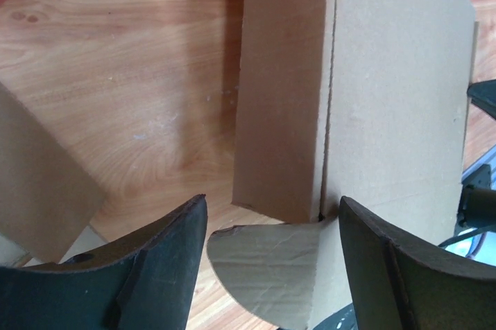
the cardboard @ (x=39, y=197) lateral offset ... left: 10 cm
